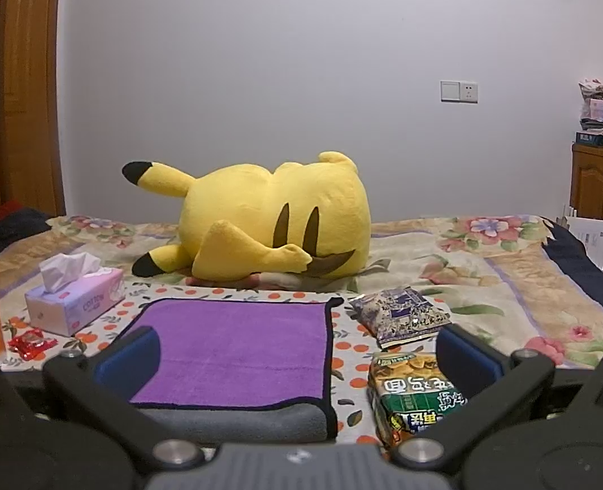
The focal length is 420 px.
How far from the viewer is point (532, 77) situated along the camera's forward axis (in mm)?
1619

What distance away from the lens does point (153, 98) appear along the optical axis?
184.4 centimetres

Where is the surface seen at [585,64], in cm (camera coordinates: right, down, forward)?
(138.6, -86.3, 154.9)

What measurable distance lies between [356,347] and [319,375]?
0.297 ft

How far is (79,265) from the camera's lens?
604mm

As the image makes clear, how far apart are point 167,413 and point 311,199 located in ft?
1.65

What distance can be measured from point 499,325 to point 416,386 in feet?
0.95

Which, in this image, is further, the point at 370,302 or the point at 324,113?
the point at 324,113

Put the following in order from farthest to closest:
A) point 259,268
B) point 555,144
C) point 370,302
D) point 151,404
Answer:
1. point 555,144
2. point 259,268
3. point 370,302
4. point 151,404

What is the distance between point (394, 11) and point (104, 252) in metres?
1.54

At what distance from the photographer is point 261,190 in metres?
0.82

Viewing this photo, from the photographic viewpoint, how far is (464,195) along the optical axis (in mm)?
1816

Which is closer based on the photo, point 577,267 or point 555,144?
point 577,267

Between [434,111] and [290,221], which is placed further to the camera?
[434,111]

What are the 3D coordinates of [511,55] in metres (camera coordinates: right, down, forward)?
(0.966, -0.862, 1.607)

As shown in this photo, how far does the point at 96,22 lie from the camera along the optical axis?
1751 millimetres

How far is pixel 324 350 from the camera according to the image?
0.53 meters

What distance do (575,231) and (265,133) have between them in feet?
4.72

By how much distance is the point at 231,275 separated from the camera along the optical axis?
771 mm

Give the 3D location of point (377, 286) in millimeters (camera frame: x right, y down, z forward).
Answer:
(145, 80, 788)

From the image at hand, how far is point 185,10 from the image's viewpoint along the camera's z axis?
1.71 m

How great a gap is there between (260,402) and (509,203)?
1.75 meters

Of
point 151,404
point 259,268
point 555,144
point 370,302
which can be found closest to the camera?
point 151,404
